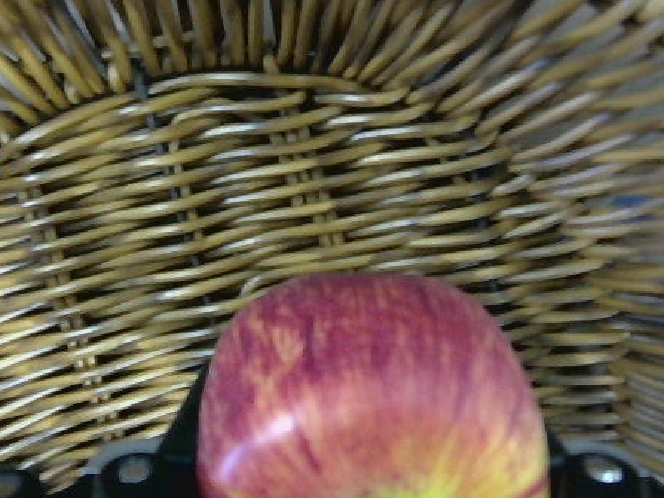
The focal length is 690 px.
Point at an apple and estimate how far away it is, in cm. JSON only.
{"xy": [369, 406], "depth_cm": 10.1}
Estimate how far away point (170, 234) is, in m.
0.173
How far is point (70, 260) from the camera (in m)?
0.174
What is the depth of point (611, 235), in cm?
17.0
